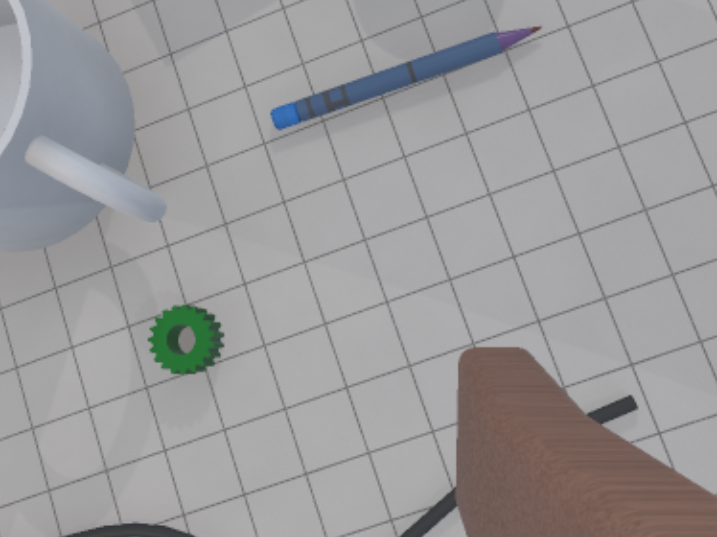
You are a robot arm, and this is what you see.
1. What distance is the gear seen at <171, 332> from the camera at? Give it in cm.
37.3 cm
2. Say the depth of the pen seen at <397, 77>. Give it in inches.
14.6 in
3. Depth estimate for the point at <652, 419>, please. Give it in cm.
35.6 cm
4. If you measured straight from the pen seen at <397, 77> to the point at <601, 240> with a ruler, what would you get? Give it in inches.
3.5 in
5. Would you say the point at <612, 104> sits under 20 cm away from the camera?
no
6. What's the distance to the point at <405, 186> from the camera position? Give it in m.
0.374 m
